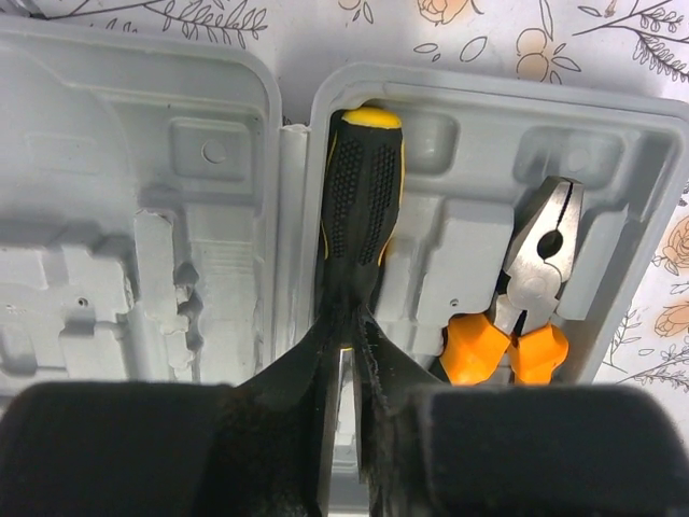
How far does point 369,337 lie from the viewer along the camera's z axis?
0.362ft

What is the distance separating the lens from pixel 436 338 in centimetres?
16.9

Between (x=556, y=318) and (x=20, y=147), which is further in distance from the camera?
(x=556, y=318)

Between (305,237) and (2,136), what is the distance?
102 millimetres

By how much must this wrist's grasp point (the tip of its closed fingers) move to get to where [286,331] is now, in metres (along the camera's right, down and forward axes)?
(-0.021, 0.006, 0.003)

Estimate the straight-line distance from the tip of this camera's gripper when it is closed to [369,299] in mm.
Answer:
10

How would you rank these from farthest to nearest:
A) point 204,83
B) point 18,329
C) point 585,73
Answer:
point 18,329
point 585,73
point 204,83

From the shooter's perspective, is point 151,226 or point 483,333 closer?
point 151,226

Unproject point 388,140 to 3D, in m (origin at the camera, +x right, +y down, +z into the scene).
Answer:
(0.011, -0.035, 0.121)

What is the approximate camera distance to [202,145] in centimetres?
13.7

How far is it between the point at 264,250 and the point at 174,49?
6.4cm

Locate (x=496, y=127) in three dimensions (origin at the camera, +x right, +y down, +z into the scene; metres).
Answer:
(0.048, -0.044, 0.135)

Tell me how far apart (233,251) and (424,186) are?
71 mm

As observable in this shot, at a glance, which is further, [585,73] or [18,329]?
[18,329]

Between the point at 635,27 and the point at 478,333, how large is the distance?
11.3cm

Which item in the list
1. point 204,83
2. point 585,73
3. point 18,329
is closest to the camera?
point 204,83

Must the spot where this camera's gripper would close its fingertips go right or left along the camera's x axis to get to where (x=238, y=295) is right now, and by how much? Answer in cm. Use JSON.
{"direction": "left", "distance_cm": 4.1}

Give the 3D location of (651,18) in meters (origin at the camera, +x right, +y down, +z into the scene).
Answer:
(0.096, -0.078, 0.132)

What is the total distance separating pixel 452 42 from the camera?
0.132 meters

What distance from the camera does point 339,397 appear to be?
0.170 meters

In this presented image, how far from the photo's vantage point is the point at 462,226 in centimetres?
14.3

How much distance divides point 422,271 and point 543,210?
1.76 inches

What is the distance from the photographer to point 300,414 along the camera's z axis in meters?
0.056

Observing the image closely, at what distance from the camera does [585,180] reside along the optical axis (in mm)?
144

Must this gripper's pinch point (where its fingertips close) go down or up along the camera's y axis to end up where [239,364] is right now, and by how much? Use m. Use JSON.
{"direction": "down", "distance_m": 0.024}

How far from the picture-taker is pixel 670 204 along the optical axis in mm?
139

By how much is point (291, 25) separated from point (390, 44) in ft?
0.102
